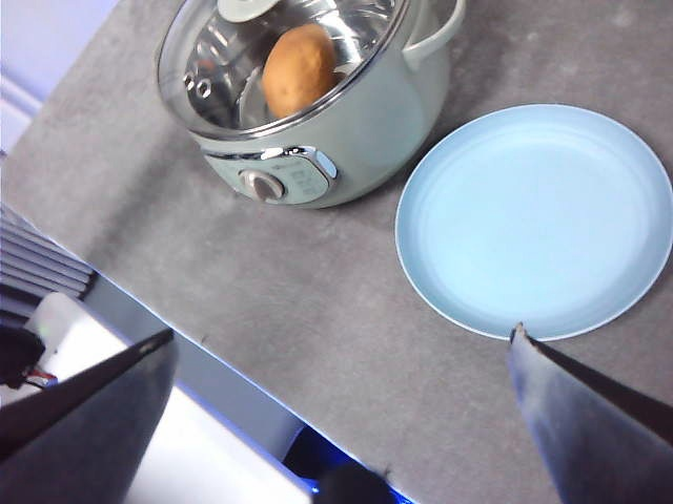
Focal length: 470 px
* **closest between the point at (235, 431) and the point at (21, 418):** point at (21, 418)
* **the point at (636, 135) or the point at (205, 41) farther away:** point at (205, 41)
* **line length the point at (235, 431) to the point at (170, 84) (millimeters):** 323
